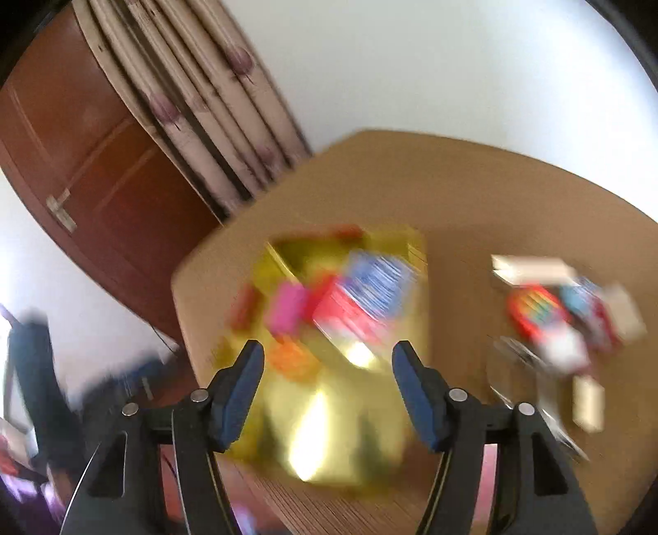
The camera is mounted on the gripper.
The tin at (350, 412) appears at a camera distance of 17.8 centimetres.
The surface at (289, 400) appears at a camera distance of 20.4 centimetres.
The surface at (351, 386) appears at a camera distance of 19.1 centimetres.
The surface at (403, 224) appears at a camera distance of 28.4 centimetres.
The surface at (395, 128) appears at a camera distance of 48.5 centimetres.
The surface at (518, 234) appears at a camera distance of 20.7 centimetres.
